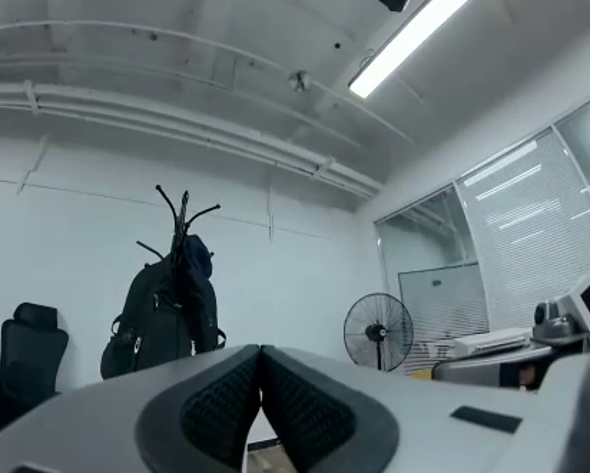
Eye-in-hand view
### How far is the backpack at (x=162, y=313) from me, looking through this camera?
52.0 cm

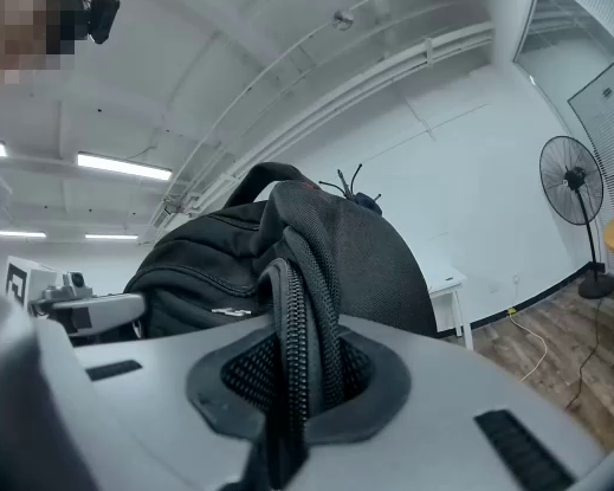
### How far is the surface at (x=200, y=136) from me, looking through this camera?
224.6 cm

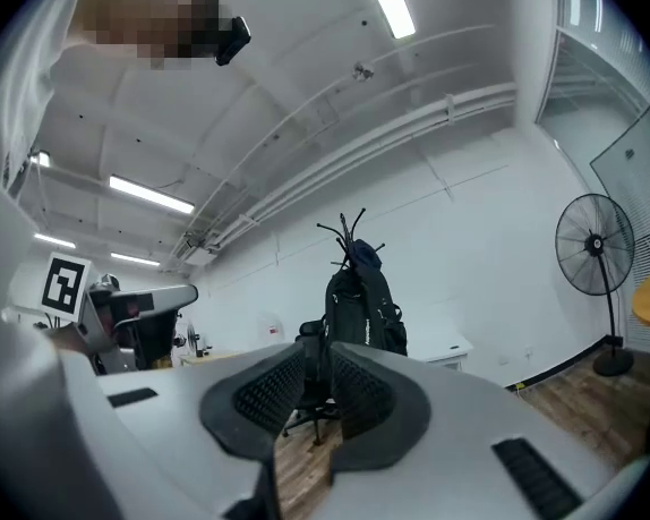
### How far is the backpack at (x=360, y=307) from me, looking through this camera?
69.5 cm

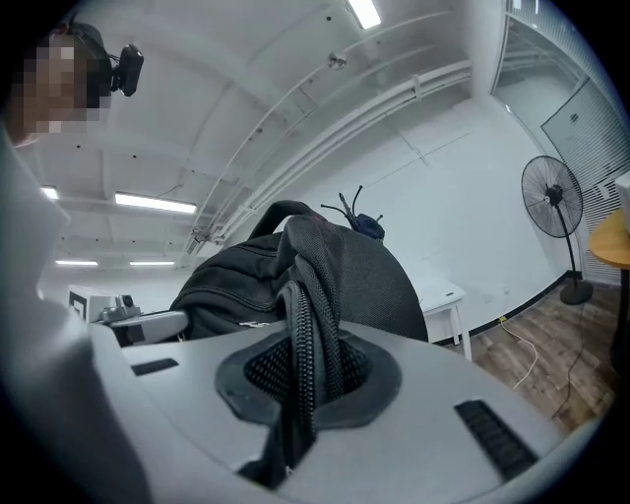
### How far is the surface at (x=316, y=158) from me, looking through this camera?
175.0 cm

